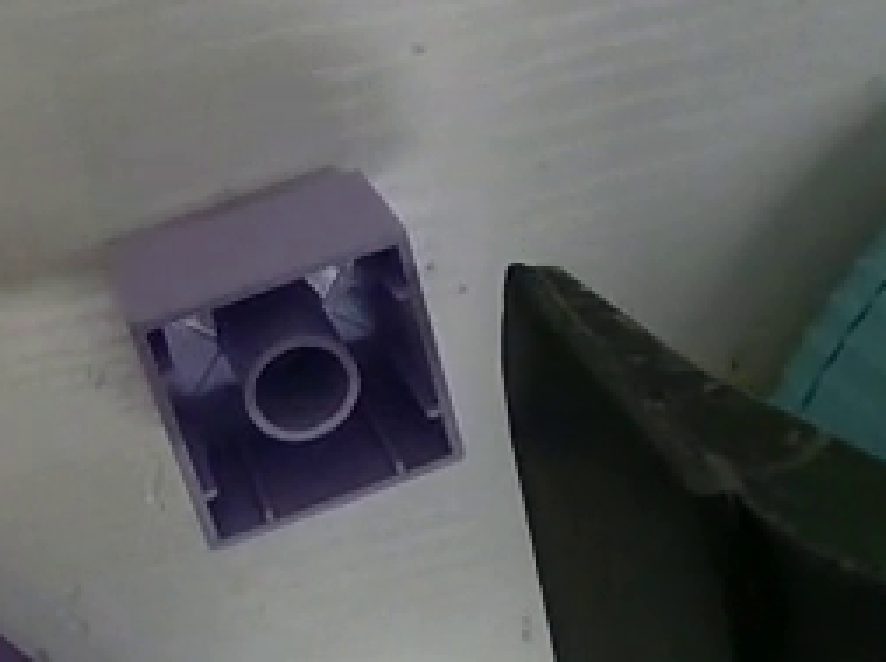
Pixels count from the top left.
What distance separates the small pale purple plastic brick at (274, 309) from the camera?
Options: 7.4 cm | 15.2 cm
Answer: 15.2 cm
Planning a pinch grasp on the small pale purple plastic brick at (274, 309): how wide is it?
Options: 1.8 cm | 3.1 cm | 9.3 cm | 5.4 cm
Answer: 3.1 cm
